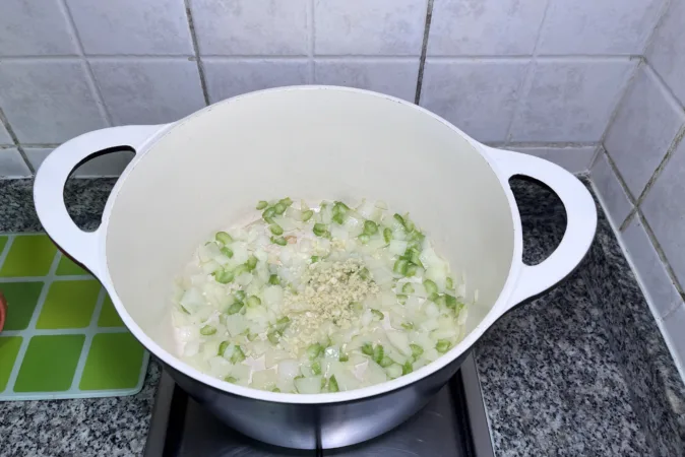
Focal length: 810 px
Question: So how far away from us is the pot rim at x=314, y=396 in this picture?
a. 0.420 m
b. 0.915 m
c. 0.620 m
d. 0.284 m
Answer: a.

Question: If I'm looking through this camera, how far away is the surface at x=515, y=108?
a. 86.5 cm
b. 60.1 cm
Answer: b.

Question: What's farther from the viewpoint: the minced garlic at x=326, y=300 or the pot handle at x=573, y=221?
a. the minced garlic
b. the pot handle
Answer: a.

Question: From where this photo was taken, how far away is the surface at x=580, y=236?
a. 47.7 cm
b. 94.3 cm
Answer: a.

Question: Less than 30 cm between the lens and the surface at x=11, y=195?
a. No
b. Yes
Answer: a.

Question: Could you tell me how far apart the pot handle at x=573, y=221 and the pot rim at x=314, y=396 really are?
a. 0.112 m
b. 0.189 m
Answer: b.

